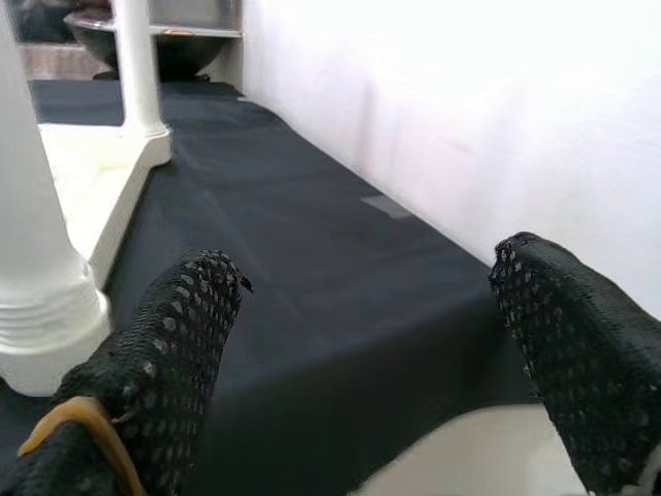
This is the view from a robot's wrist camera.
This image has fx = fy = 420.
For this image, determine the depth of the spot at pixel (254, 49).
about 92.9 centimetres
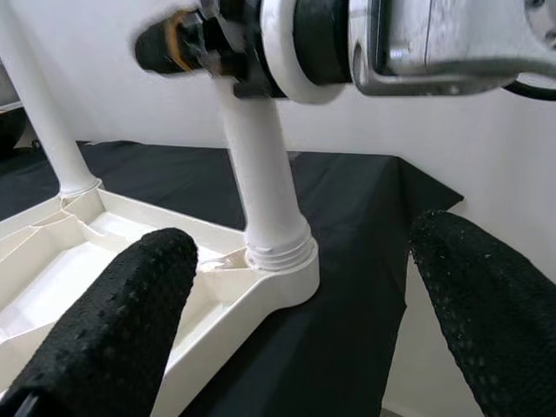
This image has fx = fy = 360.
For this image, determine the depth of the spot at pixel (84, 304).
about 6.5 centimetres
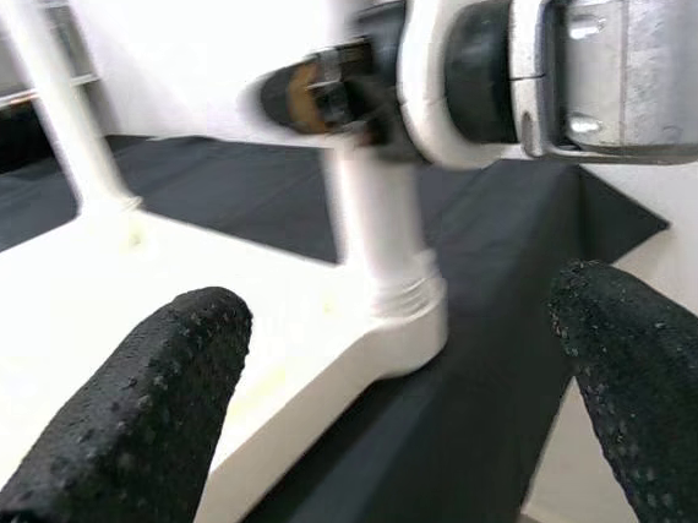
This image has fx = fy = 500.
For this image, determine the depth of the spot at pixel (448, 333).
about 28.5 centimetres
